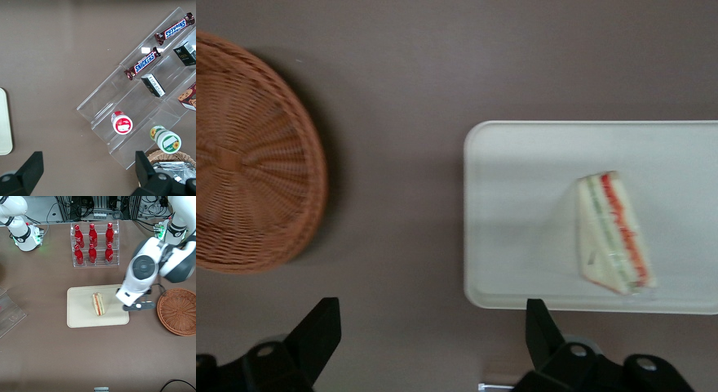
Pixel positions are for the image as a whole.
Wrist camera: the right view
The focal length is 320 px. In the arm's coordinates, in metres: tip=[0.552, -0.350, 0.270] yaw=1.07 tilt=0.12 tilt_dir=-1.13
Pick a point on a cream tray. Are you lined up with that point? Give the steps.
Cream tray: at (522, 213)
Going straight down, the gripper lands at: (463, 187)
Gap right in the image ≈ 0.079 m
Gap up in the image ≈ -0.033 m
Image right, in the arm's axes = (cos(yaw), sin(yaw)) = (cos(1.07), sin(1.07)) = (0.480, 0.877)
Image up, in the arm's axes = (-sin(yaw), cos(yaw)) = (-0.877, 0.480)
Move = gap right × image right + gap up × image up = 0.079 × (0.480, 0.877) + (-0.033) × (-0.877, 0.480) = (0.067, 0.053) m
Target = tip + move = (0.552, -0.350) + (0.067, 0.053) = (0.619, -0.297) m
Length of the move = √(0.067² + 0.053²) = 0.085 m
Lined up (within 0.02 m)? 0.085 ≥ 0.02, so no
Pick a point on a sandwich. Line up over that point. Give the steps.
Sandwich: at (615, 232)
Going straight down, the gripper lands at: (463, 187)
Gap right in the image ≈ 0.173 m
Gap up in the image ≈ -0.034 m
Image right, in the arm's axes = (cos(yaw), sin(yaw)) = (cos(1.07), sin(1.07)) = (0.480, 0.877)
Image up, in the arm's axes = (-sin(yaw), cos(yaw)) = (-0.877, 0.480)
Move = gap right × image right + gap up × image up = 0.173 × (0.480, 0.877) + (-0.034) × (-0.877, 0.480) = (0.113, 0.135) m
Target = tip + move = (0.552, -0.350) + (0.113, 0.135) = (0.665, -0.215) m
Length of the move = √(0.113² + 0.135²) = 0.176 m
Lined up to begin with (within 0.02 m)? 0.176 ≥ 0.02, so no
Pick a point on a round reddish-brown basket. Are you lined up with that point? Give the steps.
Round reddish-brown basket: at (245, 171)
Going straight down, the gripper lands at: (463, 187)
Gap right in the image ≈ -0.290 m
Gap up in the image ≈ 0.022 m
Image right, in the arm's axes = (cos(yaw), sin(yaw)) = (cos(1.07), sin(1.07)) = (0.480, 0.877)
Image up, in the arm's axes = (-sin(yaw), cos(yaw)) = (-0.877, 0.480)
Move = gap right × image right + gap up × image up = -0.290 × (0.480, 0.877) + 0.022 × (-0.877, 0.480) = (-0.158, -0.244) m
Target = tip + move = (0.552, -0.350) + (-0.158, -0.244) = (0.394, -0.594) m
Length of the move = √((-0.158)² + (-0.244)²) = 0.291 m
Lined up (within 0.02 m)? 0.291 ≥ 0.02, so no
